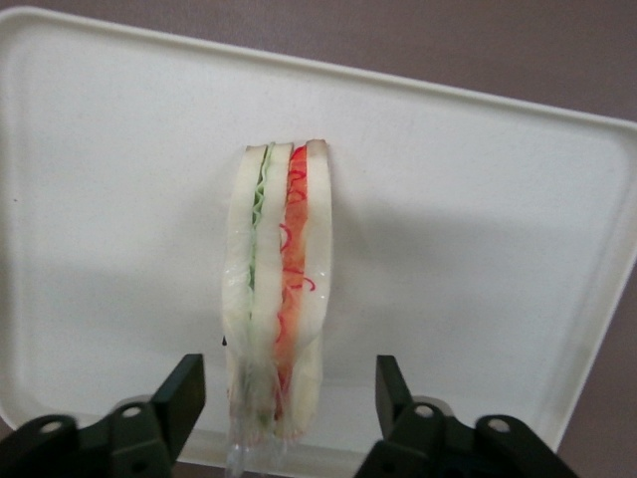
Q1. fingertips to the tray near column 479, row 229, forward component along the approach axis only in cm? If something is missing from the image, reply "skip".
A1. 7.7 centimetres

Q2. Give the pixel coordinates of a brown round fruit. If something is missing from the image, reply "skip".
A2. skip

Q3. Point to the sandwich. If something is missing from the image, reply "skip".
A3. column 276, row 299

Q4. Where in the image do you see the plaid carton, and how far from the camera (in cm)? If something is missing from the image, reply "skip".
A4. skip

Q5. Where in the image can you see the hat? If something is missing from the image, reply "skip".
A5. skip

